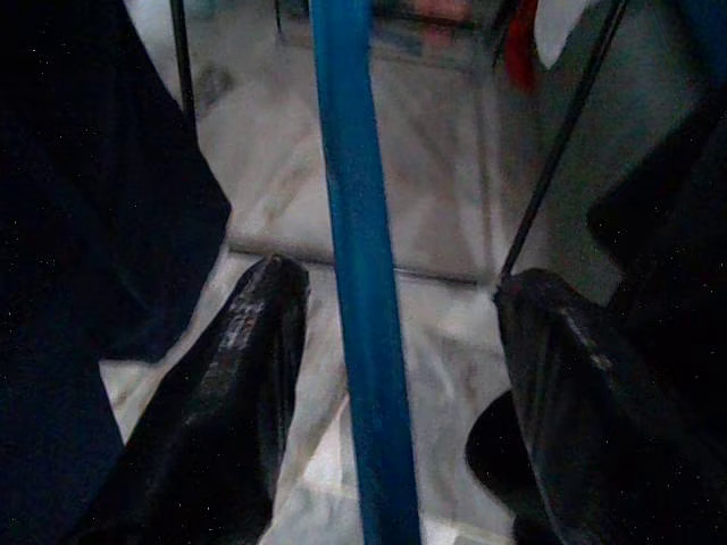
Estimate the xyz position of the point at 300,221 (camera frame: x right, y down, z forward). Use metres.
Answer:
(-0.122, -0.084, 0.873)

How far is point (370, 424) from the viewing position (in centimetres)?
6.7

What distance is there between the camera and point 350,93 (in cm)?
6.8

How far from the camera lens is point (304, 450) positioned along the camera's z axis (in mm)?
710

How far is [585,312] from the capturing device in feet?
0.242

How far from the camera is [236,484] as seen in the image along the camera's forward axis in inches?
2.41

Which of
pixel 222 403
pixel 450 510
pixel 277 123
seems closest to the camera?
pixel 222 403

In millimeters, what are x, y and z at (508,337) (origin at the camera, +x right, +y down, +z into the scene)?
(30, 15, 96)

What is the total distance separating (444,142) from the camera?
0.977m

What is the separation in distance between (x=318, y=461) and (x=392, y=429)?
0.697m

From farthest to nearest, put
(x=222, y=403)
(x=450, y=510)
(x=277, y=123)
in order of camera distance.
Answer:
(x=277, y=123) → (x=450, y=510) → (x=222, y=403)

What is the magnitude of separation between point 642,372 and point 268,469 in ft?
0.179

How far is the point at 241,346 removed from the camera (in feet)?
0.218

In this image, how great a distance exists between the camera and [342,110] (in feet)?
0.232

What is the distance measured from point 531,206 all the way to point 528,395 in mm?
710

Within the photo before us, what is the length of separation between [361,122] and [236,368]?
0.043 m

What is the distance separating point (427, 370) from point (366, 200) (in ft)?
2.406

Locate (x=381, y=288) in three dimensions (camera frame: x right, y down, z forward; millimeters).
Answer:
(2, 3, 70)

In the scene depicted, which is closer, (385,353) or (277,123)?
(385,353)

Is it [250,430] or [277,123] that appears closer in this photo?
[250,430]

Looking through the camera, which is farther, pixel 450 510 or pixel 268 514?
pixel 450 510

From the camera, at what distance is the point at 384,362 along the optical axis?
68 millimetres
